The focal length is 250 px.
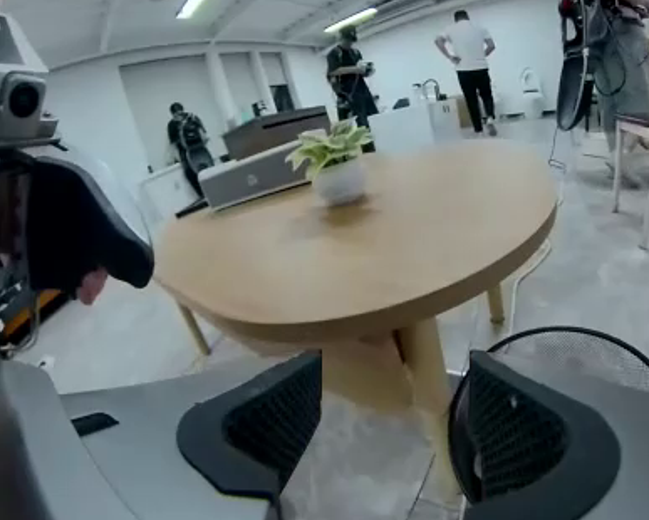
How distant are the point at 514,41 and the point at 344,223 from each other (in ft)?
18.372

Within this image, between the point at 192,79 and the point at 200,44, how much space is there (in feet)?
2.204

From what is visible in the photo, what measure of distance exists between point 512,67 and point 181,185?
5.905 metres

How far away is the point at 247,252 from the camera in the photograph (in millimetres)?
241

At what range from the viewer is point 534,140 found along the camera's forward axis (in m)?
1.831

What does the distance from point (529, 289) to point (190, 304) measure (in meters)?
0.775

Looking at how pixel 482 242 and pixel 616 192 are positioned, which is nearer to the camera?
pixel 482 242

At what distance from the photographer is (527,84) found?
299.5 centimetres

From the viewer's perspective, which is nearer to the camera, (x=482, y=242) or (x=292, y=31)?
(x=482, y=242)

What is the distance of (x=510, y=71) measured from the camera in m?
3.059

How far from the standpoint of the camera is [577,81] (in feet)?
2.207

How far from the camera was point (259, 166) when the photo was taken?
440 millimetres

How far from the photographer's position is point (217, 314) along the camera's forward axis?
0.164 meters

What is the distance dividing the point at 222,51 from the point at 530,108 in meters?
5.801

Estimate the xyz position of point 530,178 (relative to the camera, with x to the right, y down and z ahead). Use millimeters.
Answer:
(181, -71, 169)

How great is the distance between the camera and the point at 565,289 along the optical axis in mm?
502

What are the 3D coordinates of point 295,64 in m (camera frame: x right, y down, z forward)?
(-0.814, -4.123, 4.609)

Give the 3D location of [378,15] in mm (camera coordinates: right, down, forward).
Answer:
(779, -4796, 3606)

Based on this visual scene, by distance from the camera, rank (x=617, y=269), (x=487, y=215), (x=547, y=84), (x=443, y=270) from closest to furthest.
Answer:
(x=443, y=270) → (x=487, y=215) → (x=617, y=269) → (x=547, y=84)

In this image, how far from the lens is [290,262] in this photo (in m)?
0.189

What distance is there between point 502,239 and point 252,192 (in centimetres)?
43.7

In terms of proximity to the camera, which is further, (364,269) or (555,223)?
(555,223)

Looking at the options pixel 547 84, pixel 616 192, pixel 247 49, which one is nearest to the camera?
pixel 616 192
